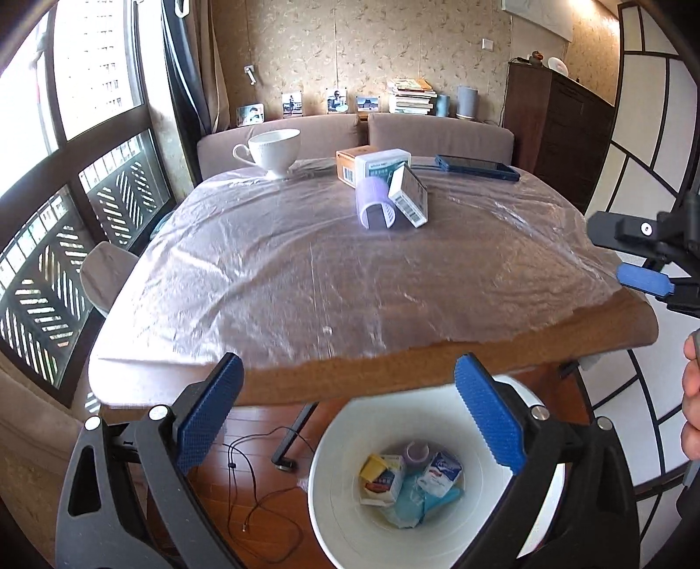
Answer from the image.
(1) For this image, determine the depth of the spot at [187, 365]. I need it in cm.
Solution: 17.7 cm
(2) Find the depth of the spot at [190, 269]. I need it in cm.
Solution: 25.5 cm
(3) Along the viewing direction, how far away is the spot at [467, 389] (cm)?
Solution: 9.4 cm
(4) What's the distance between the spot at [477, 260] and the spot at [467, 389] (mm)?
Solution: 190 mm
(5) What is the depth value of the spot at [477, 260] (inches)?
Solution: 9.9 in
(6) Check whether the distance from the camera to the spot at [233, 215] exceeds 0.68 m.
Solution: no
